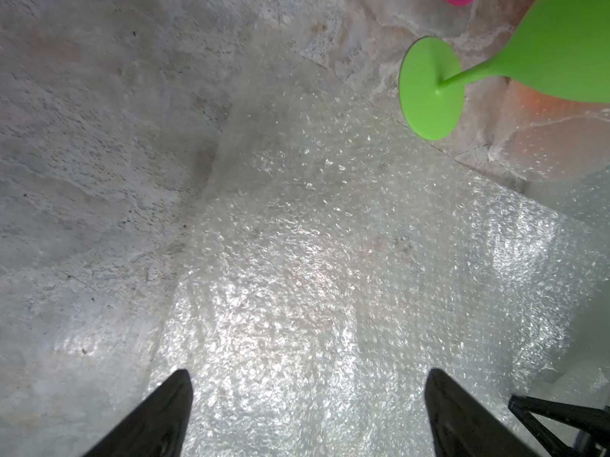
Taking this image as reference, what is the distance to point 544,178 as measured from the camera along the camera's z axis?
246 millimetres

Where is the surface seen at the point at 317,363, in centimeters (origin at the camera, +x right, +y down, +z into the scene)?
(1.0, 9.9, 19.9)

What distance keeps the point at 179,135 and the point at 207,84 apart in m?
0.031

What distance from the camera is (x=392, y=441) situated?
24.4 cm

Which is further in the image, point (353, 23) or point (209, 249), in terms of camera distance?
point (353, 23)

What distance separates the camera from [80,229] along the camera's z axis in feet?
0.432

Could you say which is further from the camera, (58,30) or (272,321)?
(272,321)

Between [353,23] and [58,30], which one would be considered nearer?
[58,30]

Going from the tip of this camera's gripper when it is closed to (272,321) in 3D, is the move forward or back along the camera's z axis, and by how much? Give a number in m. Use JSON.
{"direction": "forward", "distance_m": 0.086}

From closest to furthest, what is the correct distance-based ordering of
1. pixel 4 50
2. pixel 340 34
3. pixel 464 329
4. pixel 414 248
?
pixel 4 50 < pixel 340 34 < pixel 414 248 < pixel 464 329

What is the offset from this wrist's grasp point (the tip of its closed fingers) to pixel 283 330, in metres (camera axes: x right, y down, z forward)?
(-0.017, 0.017, 0.090)

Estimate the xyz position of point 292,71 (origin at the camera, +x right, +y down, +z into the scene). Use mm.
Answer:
(-8, -94, 166)

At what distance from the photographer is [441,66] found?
21.3 cm

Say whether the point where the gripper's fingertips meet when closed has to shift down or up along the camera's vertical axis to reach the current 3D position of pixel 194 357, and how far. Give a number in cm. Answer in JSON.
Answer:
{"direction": "down", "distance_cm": 2.4}

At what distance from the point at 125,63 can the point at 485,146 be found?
0.949 feet

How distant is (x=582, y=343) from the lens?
38.3cm

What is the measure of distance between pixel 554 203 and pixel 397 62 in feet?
0.876

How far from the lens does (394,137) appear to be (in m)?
0.203

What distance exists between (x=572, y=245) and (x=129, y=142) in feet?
1.607

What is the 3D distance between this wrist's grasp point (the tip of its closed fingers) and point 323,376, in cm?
12.4

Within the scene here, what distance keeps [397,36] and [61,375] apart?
0.293m

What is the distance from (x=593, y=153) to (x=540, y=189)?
0.097 metres

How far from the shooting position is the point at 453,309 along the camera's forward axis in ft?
0.839

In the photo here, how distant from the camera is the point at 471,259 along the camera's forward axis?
0.258 m

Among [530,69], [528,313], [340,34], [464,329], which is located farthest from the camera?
[528,313]

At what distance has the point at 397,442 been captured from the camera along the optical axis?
0.811 feet

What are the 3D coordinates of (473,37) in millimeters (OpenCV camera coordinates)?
(146, -156, 224)
